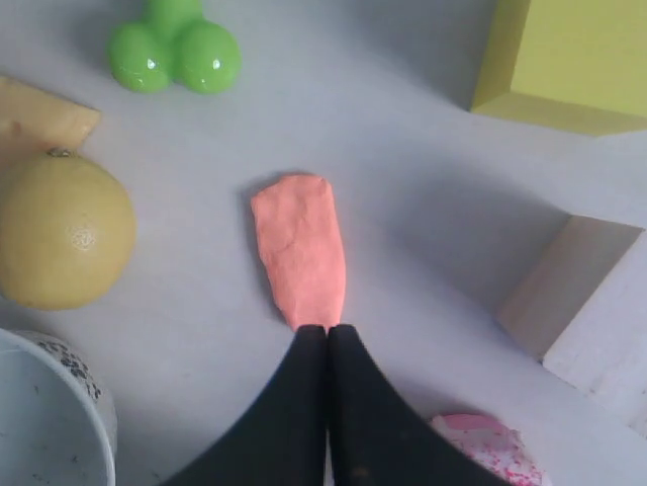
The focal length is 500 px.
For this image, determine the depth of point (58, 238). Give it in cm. I'd estimate 19.7 cm.
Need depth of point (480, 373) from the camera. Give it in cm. About 24.9 cm.
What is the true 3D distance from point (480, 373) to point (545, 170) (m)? About 0.104 m.
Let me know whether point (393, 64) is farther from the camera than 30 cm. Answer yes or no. no
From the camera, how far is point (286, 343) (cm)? Approximately 25.4 cm.
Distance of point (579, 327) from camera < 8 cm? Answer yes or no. no
